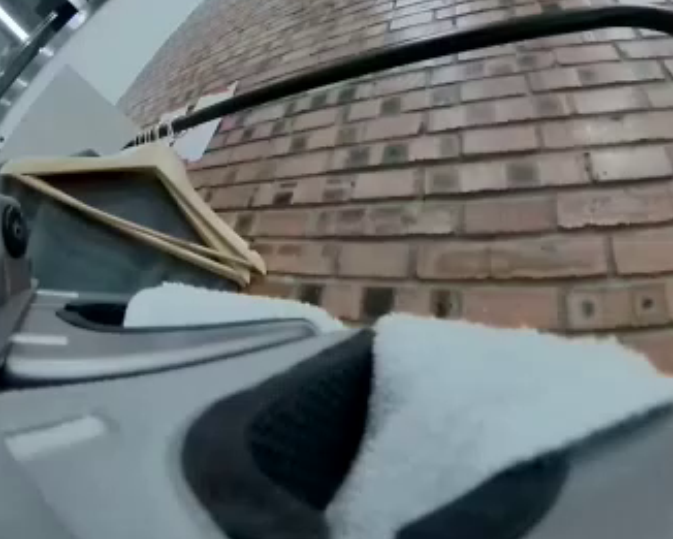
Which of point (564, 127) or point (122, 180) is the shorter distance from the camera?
point (564, 127)
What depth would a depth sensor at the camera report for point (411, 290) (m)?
0.408
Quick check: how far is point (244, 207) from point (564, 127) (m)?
0.597
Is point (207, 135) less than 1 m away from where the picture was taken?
Yep
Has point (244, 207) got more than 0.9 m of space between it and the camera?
Nope
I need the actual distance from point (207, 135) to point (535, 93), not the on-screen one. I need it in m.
0.833
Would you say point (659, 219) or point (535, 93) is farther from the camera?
point (535, 93)
